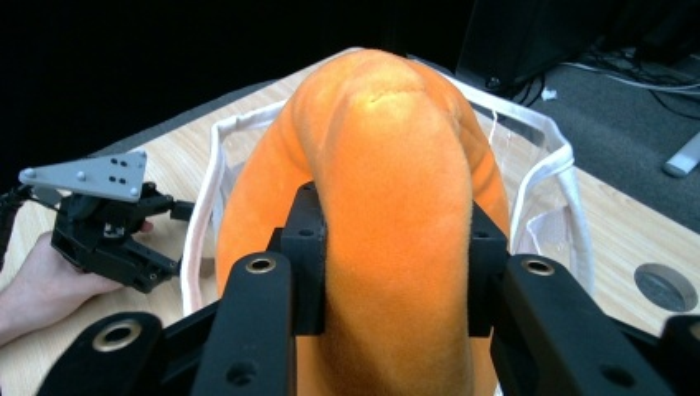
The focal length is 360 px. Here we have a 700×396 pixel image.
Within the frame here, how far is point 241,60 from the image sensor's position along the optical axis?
1083mm

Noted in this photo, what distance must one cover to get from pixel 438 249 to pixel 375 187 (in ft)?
0.057

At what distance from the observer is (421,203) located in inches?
2.75

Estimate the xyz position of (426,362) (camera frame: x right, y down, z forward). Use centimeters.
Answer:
(1.6, 3.3, 7.2)

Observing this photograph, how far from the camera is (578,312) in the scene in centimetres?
6.1

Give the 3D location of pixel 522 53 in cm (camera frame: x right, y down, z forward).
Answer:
(63.6, -53.0, 131.1)

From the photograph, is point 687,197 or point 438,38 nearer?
point 687,197

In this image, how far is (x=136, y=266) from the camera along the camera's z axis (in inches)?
11.65

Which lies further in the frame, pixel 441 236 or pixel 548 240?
pixel 548 240

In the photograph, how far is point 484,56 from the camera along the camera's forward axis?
140.0 centimetres

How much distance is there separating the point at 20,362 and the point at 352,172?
409 mm

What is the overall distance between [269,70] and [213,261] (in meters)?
0.952

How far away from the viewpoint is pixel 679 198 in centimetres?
114.6

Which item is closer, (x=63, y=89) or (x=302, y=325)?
(x=302, y=325)

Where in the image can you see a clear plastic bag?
[548, 193]

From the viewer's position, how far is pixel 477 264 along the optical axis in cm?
8.0

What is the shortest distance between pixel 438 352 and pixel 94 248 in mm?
307

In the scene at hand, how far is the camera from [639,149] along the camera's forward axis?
4.232 feet

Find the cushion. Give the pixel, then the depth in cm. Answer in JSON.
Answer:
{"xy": [388, 190], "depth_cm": 7.0}
